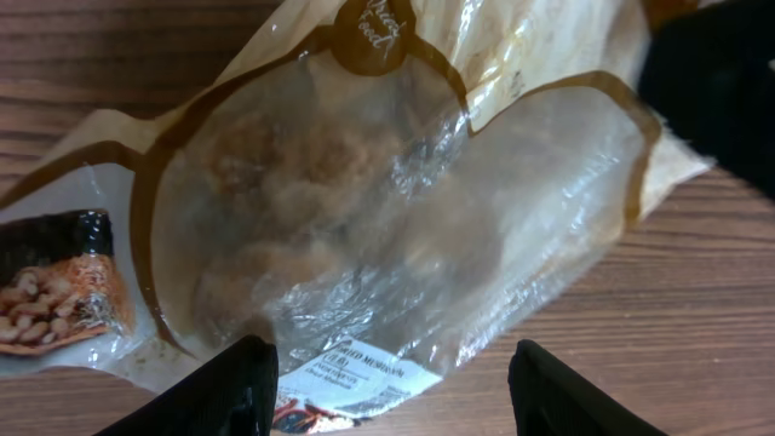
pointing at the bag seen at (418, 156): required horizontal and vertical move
Right by 0.009 m, up by 0.039 m.

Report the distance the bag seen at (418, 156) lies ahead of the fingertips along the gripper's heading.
Roughly 0.036 m.

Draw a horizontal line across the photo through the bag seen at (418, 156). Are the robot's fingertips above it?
No.

